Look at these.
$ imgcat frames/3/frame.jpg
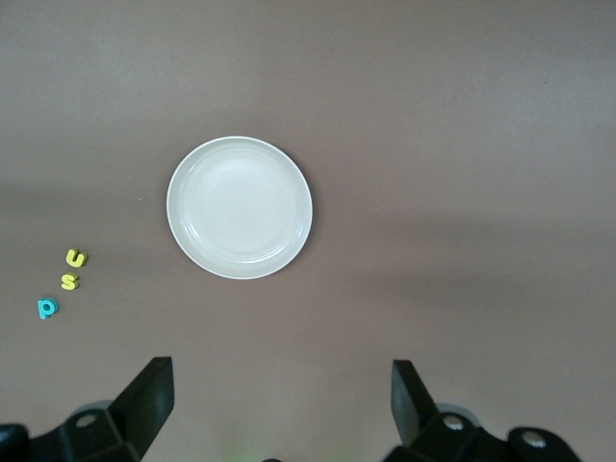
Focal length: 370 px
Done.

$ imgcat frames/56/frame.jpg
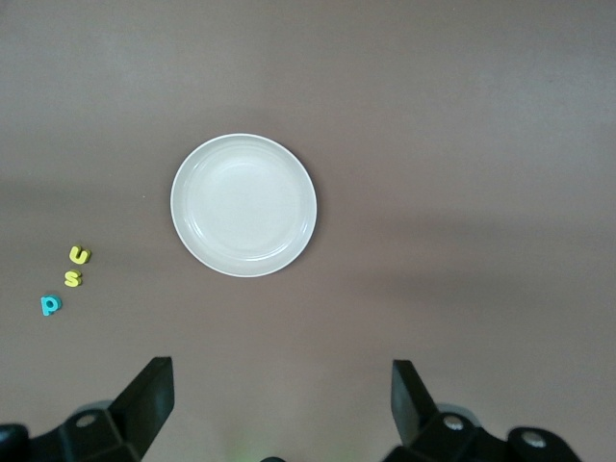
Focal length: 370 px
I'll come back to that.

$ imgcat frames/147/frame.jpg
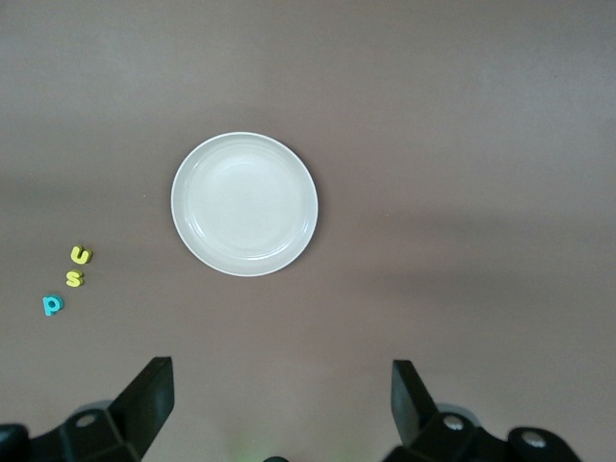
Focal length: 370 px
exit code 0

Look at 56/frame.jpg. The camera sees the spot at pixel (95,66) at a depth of 484 mm.
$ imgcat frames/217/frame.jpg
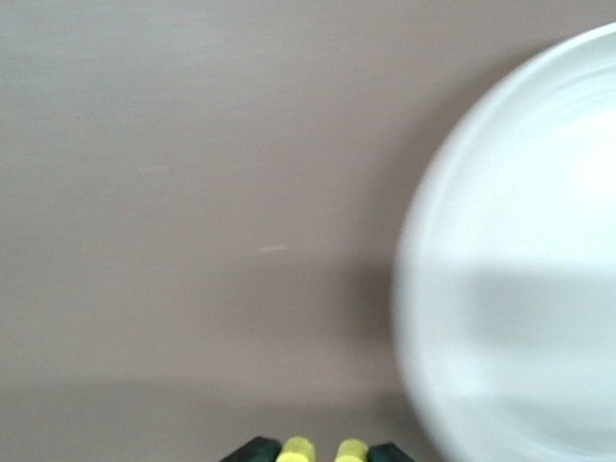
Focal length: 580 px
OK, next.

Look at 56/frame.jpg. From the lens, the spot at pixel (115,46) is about 477 mm away.
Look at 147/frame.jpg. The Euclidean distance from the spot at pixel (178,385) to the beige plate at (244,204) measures 330 mm.
